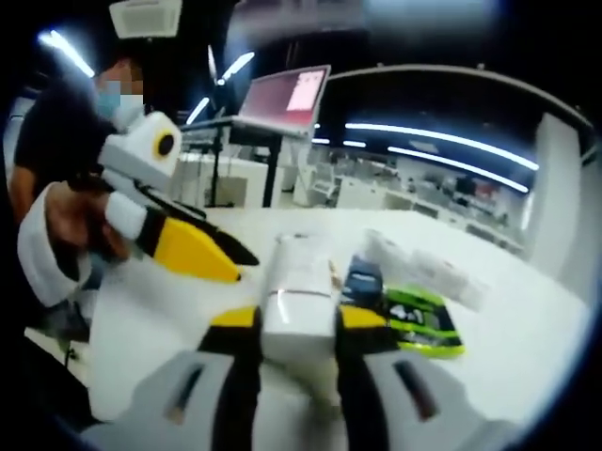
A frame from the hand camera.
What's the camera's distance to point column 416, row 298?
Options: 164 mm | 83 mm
164 mm
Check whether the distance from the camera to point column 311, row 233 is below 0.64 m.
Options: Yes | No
Yes
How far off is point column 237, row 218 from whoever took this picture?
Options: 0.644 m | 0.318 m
0.318 m
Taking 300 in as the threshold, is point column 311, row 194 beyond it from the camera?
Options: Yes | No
No
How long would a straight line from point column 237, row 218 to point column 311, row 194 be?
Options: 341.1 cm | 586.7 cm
341.1 cm
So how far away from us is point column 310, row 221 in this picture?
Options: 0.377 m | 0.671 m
0.377 m
